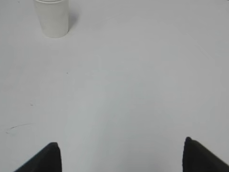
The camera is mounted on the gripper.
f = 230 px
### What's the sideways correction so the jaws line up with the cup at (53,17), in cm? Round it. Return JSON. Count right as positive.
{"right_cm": -12}

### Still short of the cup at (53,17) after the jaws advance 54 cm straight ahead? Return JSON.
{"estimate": false}

